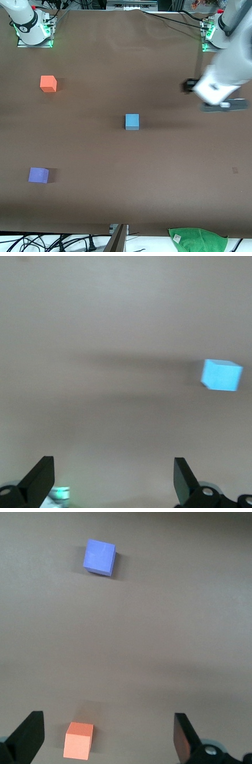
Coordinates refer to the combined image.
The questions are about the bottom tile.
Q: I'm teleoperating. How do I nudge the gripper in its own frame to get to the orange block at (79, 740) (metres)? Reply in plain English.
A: To touch the orange block at (79, 740), the robot must shift its gripper 0.098 m left, 0.233 m down and 0.345 m forward.
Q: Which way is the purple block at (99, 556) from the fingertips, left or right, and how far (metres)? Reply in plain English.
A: I need to move sideways to line up with the purple block at (99, 556), and the move is 0.043 m left.
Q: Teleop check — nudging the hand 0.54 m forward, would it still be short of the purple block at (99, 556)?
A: no
